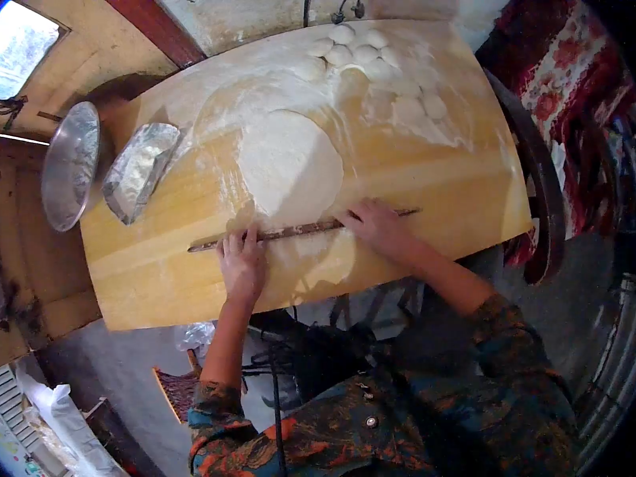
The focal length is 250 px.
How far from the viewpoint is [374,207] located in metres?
0.405

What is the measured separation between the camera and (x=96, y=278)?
1.506 feet

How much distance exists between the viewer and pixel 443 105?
426 millimetres

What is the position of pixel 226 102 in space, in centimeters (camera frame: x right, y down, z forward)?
(-18.7, -28.6, 43.2)

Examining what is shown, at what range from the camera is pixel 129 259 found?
45.2 centimetres

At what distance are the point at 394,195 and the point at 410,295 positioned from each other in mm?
593

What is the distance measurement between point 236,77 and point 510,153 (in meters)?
0.656

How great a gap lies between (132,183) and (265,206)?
324 mm

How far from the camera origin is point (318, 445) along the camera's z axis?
17.9 centimetres

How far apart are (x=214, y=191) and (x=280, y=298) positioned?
247 mm

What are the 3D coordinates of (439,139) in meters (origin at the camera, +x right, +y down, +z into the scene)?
(0.254, -0.202, 0.433)

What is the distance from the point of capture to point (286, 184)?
442 mm

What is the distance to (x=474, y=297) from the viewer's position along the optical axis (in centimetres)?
32.4

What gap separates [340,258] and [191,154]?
0.369 metres

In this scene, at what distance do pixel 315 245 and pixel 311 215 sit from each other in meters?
0.056

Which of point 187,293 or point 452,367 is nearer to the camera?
point 452,367

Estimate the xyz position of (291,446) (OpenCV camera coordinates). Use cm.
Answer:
(-2.1, 21.0, 18.0)

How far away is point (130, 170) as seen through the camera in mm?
411

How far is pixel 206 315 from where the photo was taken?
1.531ft
